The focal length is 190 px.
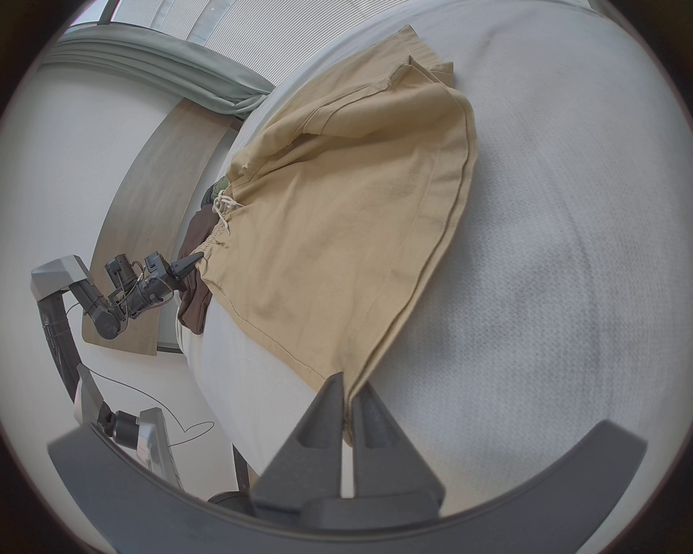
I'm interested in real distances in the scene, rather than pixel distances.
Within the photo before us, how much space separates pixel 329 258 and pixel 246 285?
4.75 inches

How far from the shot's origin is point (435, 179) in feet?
0.285

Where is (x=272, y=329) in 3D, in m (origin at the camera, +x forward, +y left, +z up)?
(0.159, 0.067, -0.047)

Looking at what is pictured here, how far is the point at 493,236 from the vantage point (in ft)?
0.230

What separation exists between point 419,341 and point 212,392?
37.1 cm

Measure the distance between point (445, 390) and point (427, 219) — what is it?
0.081 metres

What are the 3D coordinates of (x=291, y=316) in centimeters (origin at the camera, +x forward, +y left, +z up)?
(14.6, 4.4, -3.1)

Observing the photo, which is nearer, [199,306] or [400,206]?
[400,206]

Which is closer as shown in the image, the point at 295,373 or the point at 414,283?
the point at 414,283

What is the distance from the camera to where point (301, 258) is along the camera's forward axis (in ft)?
0.480

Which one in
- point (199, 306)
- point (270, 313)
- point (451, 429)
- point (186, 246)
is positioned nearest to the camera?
point (451, 429)

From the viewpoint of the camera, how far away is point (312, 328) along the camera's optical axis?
129 millimetres

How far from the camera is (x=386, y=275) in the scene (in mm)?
97

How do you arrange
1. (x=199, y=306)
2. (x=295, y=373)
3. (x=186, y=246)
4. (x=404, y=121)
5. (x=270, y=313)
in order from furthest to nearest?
(x=186, y=246) > (x=199, y=306) > (x=270, y=313) > (x=295, y=373) > (x=404, y=121)

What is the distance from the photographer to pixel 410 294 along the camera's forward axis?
0.085m

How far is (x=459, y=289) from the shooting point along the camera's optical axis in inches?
3.02

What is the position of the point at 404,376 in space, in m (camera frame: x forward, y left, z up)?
(0.084, -0.029, -0.049)

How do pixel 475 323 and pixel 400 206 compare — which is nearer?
pixel 475 323

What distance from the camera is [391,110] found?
0.090m

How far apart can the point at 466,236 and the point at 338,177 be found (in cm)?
10.9

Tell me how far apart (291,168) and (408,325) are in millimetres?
195

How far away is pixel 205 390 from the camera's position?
0.287 m

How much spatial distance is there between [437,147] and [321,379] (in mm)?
159
